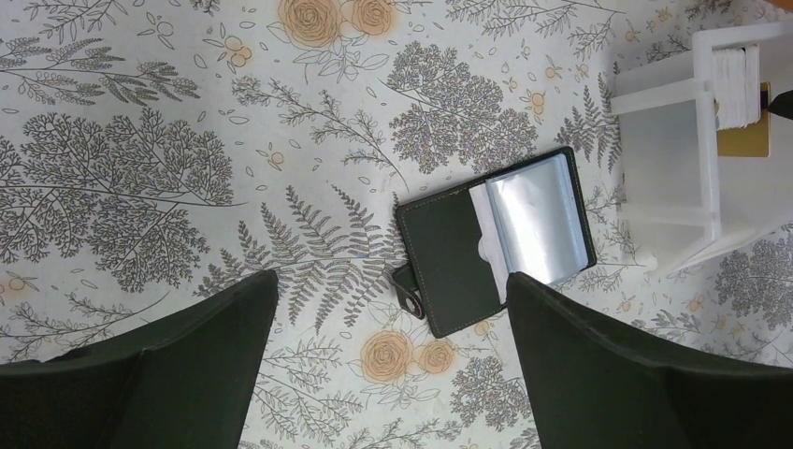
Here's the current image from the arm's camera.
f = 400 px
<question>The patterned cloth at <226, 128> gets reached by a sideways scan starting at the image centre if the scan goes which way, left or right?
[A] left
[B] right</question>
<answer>A</answer>
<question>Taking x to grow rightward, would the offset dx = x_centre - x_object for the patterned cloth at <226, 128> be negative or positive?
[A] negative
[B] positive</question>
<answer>B</answer>
